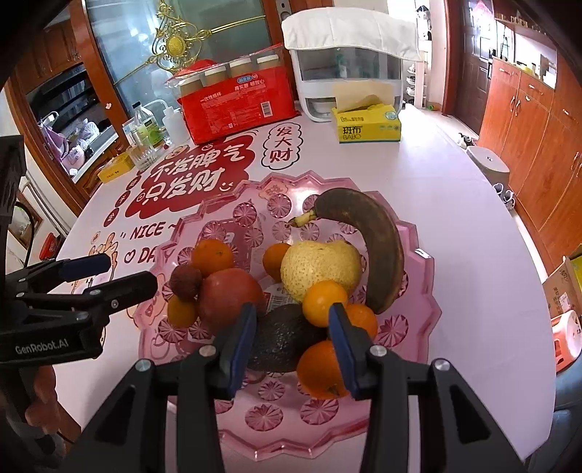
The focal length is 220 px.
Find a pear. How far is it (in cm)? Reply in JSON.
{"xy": [320, 266], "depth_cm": 16.7}
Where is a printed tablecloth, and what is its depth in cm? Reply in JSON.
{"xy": [436, 204], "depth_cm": 27.8}
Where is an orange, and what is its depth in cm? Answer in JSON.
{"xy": [320, 368], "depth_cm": 12.9}
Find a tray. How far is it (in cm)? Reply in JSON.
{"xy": [276, 437], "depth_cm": 11.2}
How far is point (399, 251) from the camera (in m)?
0.165
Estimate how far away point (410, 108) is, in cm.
49.6
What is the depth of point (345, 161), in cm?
36.7
